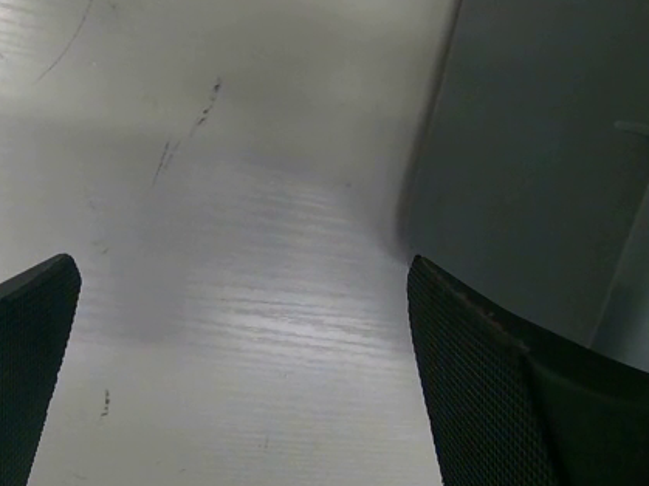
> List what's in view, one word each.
Surface, panel, gripper
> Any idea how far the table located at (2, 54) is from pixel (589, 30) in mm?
181
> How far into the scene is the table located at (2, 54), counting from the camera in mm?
190
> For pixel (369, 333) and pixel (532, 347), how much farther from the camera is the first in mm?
192
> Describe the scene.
A pale, slightly shiny surface with a few dark scuff marks fills most of the view. A dark grey, flat-looking object is at the upper right. Two black, textured gripper fingers reach in from the lower left and lower right.
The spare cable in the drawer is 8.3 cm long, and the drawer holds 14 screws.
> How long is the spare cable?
The spare cable is 8.3 cm long.
